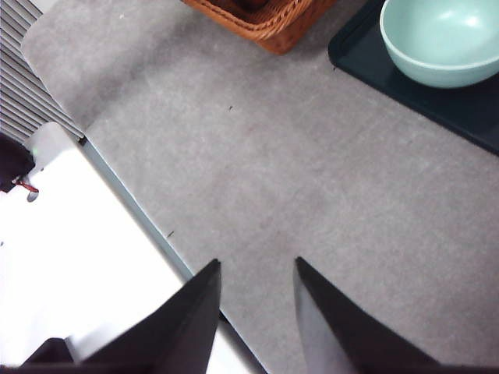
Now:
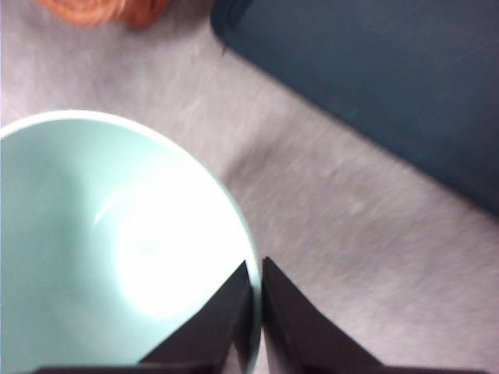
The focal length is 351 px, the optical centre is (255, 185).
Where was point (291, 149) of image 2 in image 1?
[378, 126]
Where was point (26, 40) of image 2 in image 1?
[200, 62]
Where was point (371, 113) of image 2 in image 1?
[439, 103]
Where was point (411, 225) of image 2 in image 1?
[467, 176]
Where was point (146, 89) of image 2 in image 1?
[277, 90]
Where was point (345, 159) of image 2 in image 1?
[418, 133]
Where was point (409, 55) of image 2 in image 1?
hidden
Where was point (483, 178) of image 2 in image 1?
out of view
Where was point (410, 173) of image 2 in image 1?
[467, 142]
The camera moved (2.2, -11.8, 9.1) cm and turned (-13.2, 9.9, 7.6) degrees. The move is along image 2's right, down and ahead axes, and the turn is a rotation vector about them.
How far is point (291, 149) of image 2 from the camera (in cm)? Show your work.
Match in image 1: (378, 126)
Lens distortion: small
Without the rotation = (378, 126) rotated by (13.2, -9.9, -7.6) degrees = (305, 30)
Parallax in y = 30 - 149 = -119 px
Pixels from centre = 30 - 185 = -155 px
Depth = (focal length * move down - pixels from centre * move ahead) / parallax = (351 * (-11.8) - (-155) * 9.1) / (-119) = (-4141.8 - (-1410.5)) / (-119) = -2731.3 / (-119) = 23.0 cm
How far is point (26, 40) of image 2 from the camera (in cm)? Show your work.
Match in image 1: (200, 62)
Lens distortion: small
Without the rotation = (200, 62) rotated by (13.2, -9.9, -7.6) degrees = (100, -33)
Parallax in x = 100 - 26 = 74 px
Pixels from centre = 100 - 255 = -155 px
Depth = (focal length * move right - pixels from centre * move ahead) / parallax = (351 * 2.2 - (-155) * 9.1) / 74 = (772.2 - (-1410.5)) / 74 = 2182.7 / 74 = 29.5 cm
